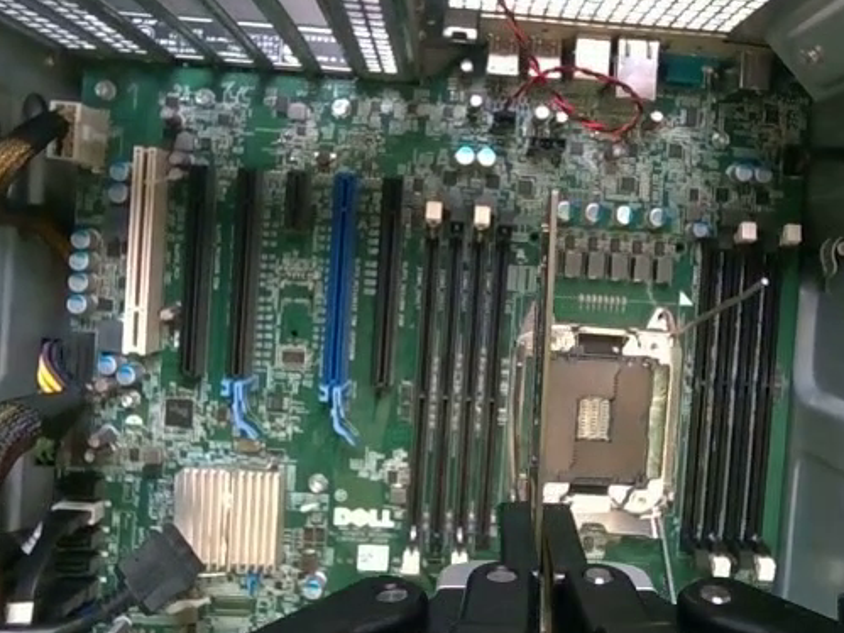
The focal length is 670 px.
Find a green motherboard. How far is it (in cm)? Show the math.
Position in the image: (349, 247)
Opposite edges: (430, 582), (442, 79)
Apparent span = sqrt((442 - 430)^2 + (582 - 79)^2) = 503 px
Actual span ≈ 22.2 cm
Distance = focal length * actual span / apparent span = 670 * 22.2 / 503 = 29.6 cm
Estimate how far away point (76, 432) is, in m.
0.28
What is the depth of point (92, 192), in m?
0.28
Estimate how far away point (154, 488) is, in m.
0.29
